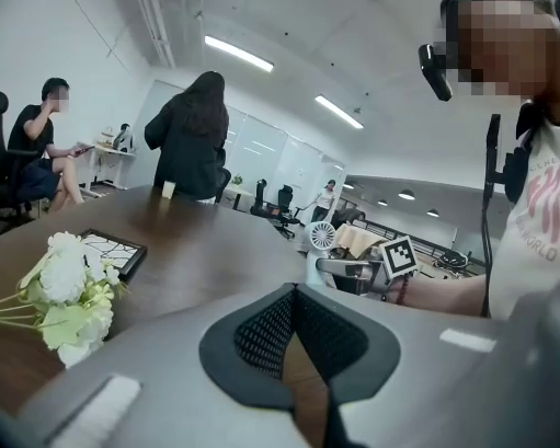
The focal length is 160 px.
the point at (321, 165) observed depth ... 430.3 centimetres
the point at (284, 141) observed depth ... 370.6 centimetres
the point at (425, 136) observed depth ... 258.3 centimetres
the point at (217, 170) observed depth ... 103.1 centimetres
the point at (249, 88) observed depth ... 302.1 centimetres
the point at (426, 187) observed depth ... 502.0 centimetres
